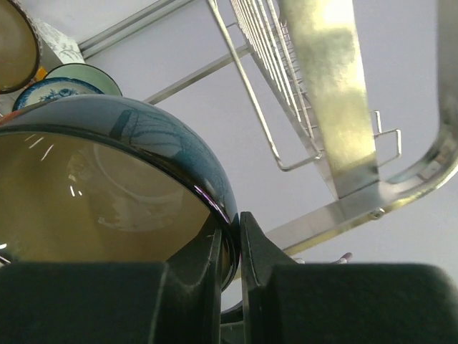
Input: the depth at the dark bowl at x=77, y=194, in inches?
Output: ~7.0 in
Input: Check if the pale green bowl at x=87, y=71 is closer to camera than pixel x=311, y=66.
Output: nope
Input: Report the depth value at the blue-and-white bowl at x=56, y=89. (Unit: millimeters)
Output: ~396 mm
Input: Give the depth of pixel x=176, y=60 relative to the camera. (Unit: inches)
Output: ~28.9 in
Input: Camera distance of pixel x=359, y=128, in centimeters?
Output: ~17.2 cm
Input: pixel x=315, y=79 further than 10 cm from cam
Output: yep
